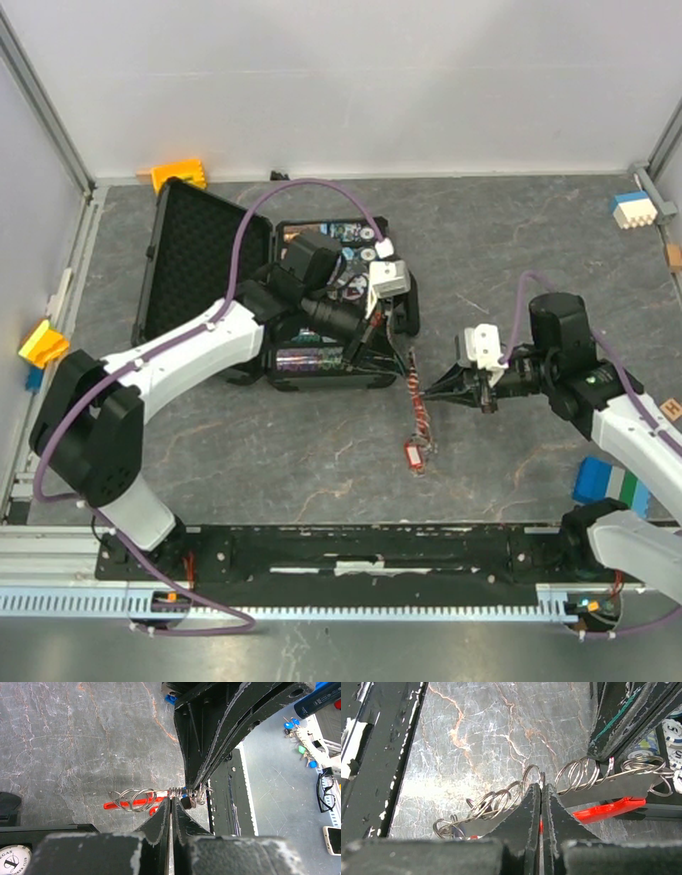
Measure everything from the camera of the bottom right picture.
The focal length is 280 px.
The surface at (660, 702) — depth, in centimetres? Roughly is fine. Estimated at 12 cm.
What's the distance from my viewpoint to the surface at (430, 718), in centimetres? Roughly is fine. 35 cm or so.
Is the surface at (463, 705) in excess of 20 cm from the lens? Yep.
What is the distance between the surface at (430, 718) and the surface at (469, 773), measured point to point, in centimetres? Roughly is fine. Roughly 9 cm in a straight line.
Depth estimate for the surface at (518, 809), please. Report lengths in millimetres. 107 mm.
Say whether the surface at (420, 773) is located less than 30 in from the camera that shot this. Yep.
